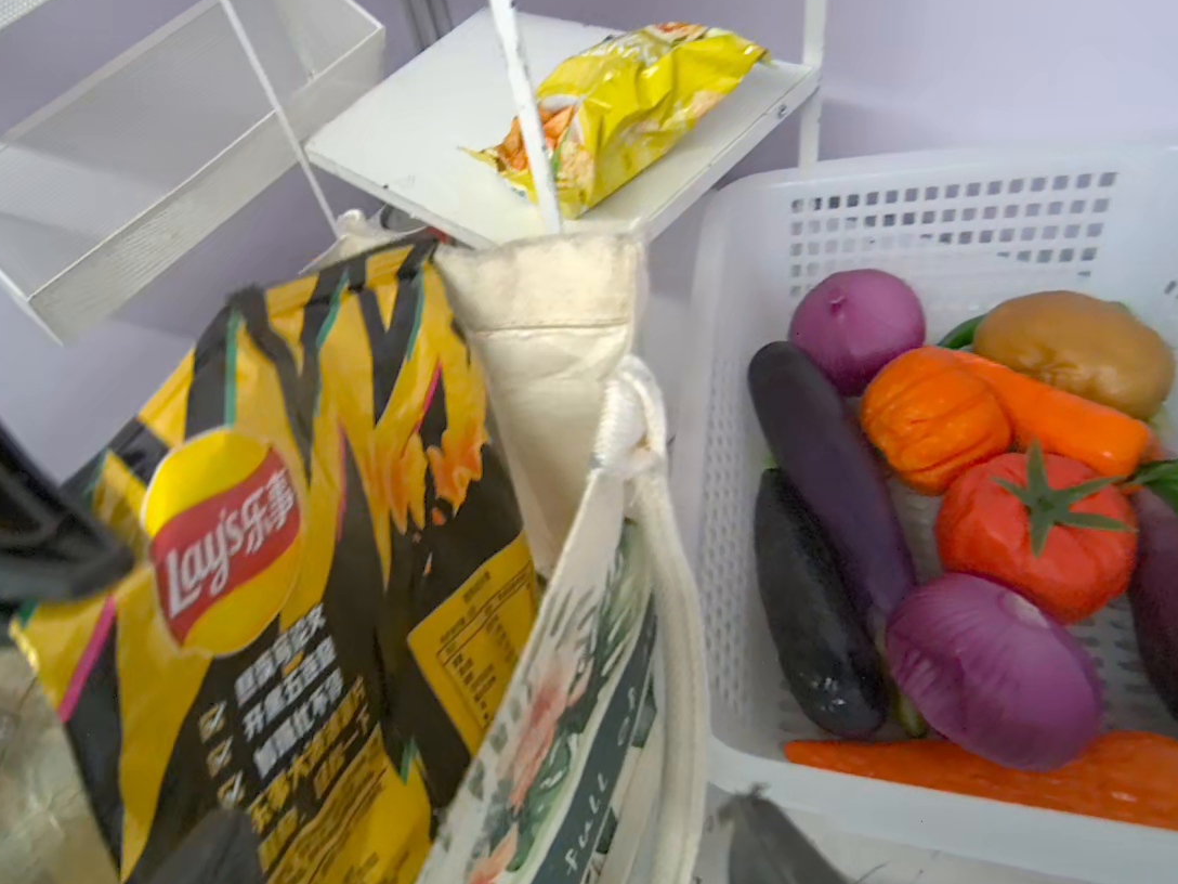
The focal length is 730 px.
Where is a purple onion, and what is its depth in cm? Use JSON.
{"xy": [995, 675], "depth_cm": 27.2}
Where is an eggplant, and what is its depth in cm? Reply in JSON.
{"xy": [822, 639], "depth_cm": 33.5}
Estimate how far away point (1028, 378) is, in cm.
38.3
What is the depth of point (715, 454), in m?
0.370
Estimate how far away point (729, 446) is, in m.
0.396
